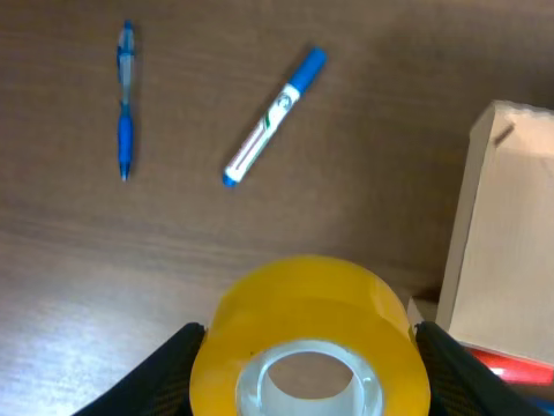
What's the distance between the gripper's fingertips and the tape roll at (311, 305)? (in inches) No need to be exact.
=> 1 in
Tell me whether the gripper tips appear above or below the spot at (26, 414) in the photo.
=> above
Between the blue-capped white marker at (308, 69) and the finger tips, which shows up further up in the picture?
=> the blue-capped white marker at (308, 69)
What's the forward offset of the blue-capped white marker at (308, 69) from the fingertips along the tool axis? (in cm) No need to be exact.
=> 26 cm
